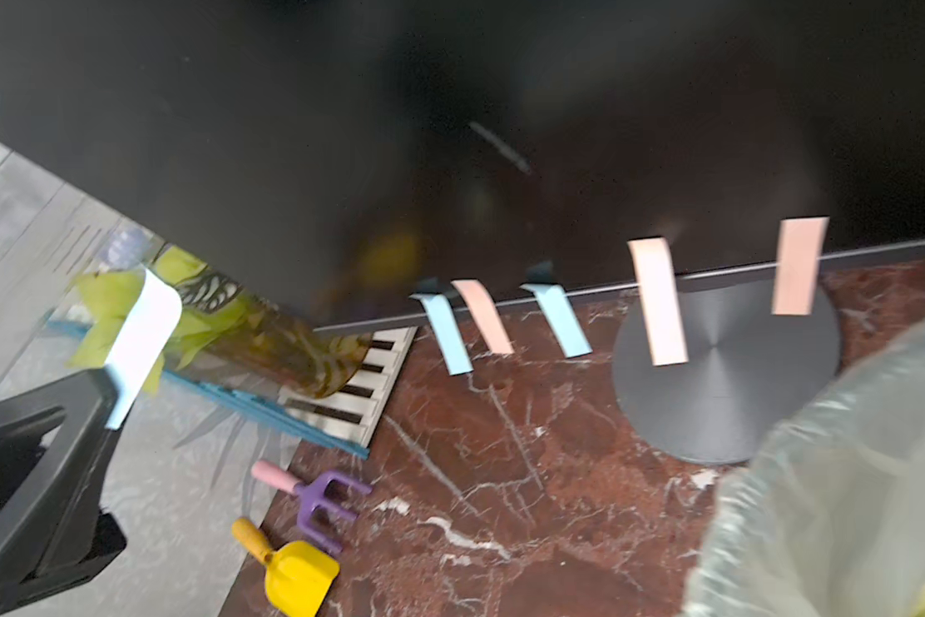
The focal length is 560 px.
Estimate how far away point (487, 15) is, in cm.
21.1
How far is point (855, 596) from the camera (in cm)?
21.9
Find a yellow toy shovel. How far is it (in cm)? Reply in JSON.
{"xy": [299, 569], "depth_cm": 62.3}
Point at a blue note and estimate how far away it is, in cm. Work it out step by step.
Pixel: (549, 292)
Edges: (540, 284), (583, 354)
Apparent span = √((583 - 540)² + (354 - 284)²) = 82 px
Actual span ≈ 6.0 cm
Distance = focal length · actual span / apparent span = 560 · 6.0 / 82 = 41.0 cm
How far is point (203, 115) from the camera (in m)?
0.29
